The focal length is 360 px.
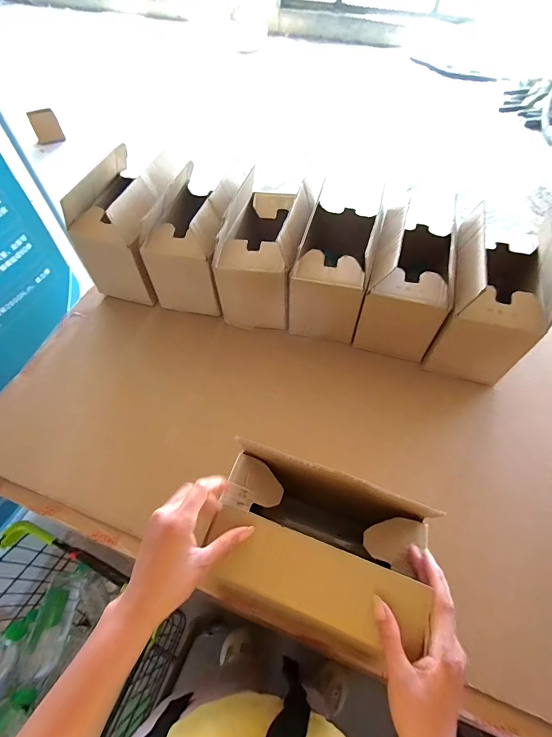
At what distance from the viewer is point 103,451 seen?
63.2cm

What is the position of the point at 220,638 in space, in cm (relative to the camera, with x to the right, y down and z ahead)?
(-16.4, 79.6, 106.3)

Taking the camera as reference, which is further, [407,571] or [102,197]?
[102,197]

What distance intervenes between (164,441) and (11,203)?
26.54 inches

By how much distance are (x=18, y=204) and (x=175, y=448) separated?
2.287 feet

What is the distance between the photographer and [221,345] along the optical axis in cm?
73.8

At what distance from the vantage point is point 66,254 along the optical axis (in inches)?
40.24

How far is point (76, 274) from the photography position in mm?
1073

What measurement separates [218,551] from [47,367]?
554 millimetres

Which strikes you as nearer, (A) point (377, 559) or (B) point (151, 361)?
(A) point (377, 559)

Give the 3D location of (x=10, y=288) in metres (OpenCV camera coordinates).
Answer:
(-0.662, -0.200, 0.896)

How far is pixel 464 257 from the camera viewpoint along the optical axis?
584mm

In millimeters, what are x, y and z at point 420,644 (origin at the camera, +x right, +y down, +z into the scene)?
(133, 254, 332)

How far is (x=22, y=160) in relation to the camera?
806mm

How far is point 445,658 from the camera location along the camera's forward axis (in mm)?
300

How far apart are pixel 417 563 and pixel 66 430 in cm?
59.6

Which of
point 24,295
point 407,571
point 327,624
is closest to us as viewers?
point 407,571

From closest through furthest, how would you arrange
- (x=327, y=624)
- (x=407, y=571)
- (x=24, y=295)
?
(x=407, y=571), (x=327, y=624), (x=24, y=295)

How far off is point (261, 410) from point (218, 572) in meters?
0.314

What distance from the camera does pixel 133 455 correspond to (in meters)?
0.639

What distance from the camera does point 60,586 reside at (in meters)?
0.751

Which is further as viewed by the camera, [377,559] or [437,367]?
[437,367]

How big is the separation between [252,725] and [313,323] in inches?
23.29
